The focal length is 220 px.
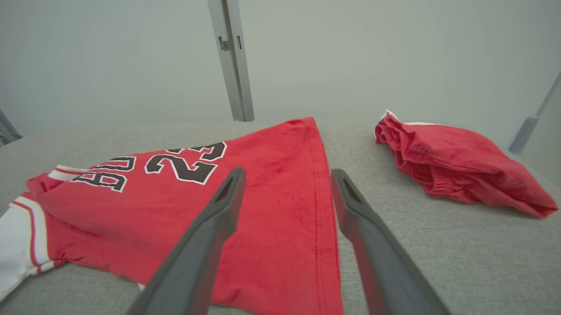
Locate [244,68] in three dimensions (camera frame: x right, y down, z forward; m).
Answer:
(-0.111, -0.277, 0.680)

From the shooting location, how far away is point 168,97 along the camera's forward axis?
0.747 metres

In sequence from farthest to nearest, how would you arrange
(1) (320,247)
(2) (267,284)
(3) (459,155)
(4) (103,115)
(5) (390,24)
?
(4) (103,115) > (5) (390,24) > (3) (459,155) > (1) (320,247) > (2) (267,284)

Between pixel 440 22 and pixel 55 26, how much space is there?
1147 mm

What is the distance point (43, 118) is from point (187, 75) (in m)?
0.689

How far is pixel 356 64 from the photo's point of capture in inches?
25.43

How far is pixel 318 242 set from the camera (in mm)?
198

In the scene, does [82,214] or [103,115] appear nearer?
[82,214]

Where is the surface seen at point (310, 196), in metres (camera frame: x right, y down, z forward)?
(0.034, 0.045, 0.242)

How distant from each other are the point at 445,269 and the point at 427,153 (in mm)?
109

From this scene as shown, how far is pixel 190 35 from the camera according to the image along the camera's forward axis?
2.074ft

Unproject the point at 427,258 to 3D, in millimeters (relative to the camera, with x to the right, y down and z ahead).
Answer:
(129, 89, 185)

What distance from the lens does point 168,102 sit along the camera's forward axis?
75.7 centimetres

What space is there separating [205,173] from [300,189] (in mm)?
113

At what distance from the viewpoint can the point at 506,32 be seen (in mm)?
559

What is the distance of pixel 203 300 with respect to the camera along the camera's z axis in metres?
0.062

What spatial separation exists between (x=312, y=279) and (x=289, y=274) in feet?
0.062

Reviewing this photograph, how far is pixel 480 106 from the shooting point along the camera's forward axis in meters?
0.682

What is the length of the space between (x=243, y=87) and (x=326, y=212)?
1.941ft

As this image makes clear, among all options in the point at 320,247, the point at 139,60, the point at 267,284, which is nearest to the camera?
the point at 267,284

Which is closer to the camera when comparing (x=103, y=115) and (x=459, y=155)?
(x=459, y=155)

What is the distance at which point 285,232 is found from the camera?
208 mm

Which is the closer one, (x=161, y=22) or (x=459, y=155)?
(x=459, y=155)
